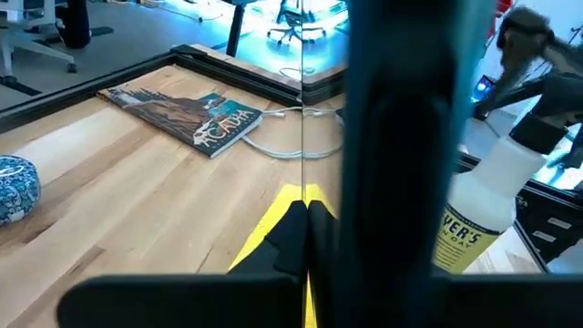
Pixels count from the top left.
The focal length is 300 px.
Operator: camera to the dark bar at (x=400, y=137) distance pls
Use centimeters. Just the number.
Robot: 4.3
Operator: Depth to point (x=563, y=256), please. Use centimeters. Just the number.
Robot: 68.0
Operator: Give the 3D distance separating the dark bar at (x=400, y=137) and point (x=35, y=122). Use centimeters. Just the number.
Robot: 47.2
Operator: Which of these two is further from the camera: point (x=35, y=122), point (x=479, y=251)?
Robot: point (x=35, y=122)
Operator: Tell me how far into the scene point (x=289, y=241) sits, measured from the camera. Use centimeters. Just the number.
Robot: 7.3
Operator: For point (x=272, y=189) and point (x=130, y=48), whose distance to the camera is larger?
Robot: point (x=130, y=48)
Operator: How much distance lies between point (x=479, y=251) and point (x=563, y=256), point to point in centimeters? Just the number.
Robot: 60.6
